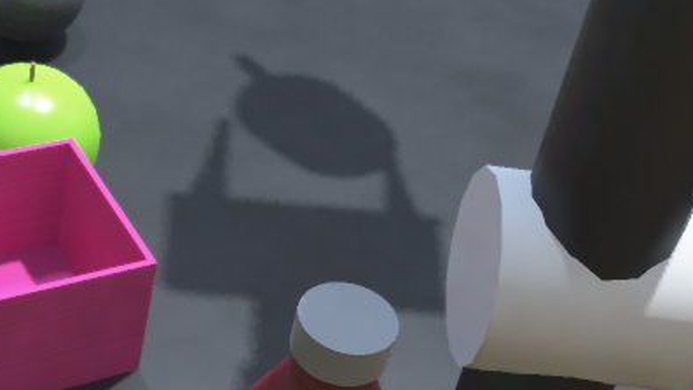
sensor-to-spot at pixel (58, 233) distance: 75.9 cm
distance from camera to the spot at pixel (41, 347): 66.7 cm
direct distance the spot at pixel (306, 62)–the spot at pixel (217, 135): 10.0 cm
